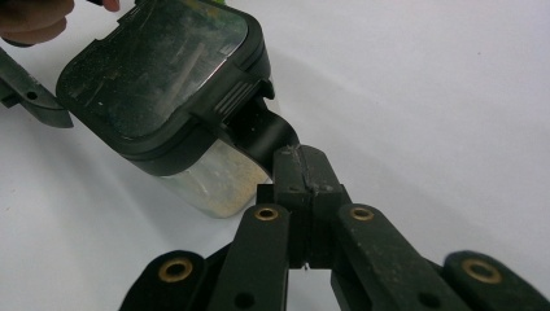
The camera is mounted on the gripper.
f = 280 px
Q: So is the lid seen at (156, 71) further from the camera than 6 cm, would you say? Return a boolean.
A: True
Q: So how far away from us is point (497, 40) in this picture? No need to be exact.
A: Roughly 19 cm
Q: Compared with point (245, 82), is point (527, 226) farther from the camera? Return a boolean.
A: True
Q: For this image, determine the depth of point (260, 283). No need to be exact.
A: Roughly 5 cm
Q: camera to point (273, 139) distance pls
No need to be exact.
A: Roughly 9 cm
